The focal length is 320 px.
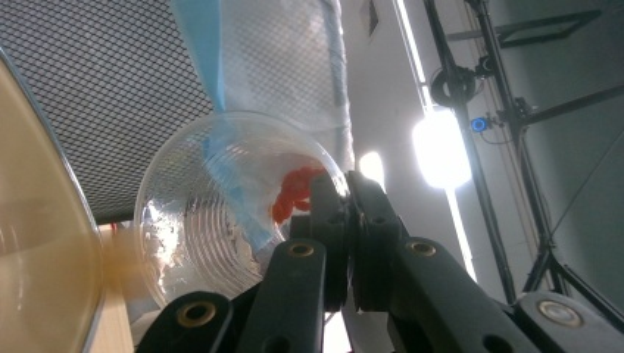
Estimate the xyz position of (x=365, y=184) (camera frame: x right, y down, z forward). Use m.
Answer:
(0.017, 0.003, 0.101)

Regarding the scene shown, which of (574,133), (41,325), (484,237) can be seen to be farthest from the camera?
(484,237)

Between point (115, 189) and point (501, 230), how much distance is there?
3126 millimetres

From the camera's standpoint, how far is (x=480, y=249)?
9.550ft

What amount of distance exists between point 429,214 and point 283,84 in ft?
10.467

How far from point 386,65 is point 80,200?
3.098 meters

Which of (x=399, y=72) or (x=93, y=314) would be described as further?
(x=399, y=72)

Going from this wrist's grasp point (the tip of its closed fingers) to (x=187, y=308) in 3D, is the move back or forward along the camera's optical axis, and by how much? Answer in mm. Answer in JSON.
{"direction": "back", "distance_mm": 56}

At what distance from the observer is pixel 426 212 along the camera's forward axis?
312.9cm

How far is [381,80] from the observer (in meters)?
3.025

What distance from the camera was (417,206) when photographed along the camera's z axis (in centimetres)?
317.4

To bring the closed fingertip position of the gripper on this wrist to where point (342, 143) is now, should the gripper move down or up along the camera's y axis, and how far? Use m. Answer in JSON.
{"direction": "up", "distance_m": 0.026}

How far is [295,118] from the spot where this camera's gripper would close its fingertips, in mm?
74

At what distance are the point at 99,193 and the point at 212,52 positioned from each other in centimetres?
14.1

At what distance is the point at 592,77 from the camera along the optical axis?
7.444ft

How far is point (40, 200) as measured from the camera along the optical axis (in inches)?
5.29

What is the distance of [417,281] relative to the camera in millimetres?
60

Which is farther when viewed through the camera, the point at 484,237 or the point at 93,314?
the point at 484,237

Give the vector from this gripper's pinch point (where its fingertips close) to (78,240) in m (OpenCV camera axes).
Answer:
(-0.113, 0.022, 0.030)

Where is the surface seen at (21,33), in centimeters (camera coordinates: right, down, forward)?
(-15.0, -7.4, 16.5)

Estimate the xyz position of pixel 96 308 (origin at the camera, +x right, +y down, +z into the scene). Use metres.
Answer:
(-0.096, 0.059, 0.141)

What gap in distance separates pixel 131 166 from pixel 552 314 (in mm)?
227

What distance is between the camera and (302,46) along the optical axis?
0.531 feet

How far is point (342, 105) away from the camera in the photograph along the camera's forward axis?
7.14 inches

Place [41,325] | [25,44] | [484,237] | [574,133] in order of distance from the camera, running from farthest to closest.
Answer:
[484,237] → [574,133] → [25,44] → [41,325]

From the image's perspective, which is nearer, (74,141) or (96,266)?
(96,266)
